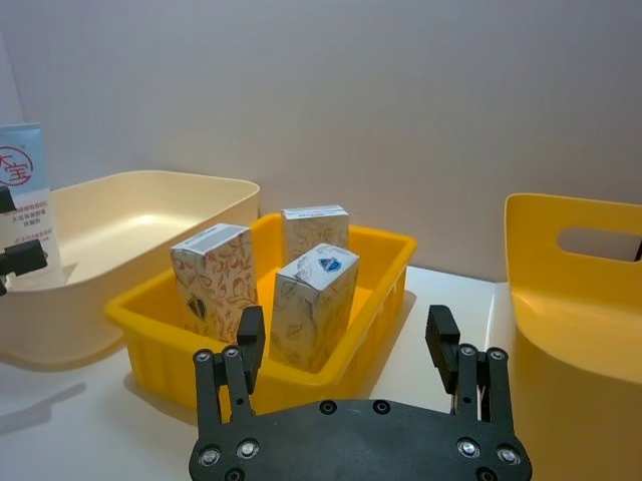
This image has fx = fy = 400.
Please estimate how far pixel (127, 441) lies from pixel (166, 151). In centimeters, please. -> 47.2 centimeters
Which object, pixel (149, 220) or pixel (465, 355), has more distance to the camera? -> pixel (149, 220)
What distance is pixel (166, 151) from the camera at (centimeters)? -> 62.6 centimeters
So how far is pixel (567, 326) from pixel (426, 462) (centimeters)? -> 36.4 centimeters
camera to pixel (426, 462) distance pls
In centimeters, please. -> 10.4 centimeters
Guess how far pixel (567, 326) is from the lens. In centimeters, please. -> 39.3 centimeters
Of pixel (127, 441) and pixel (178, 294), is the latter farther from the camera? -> yes
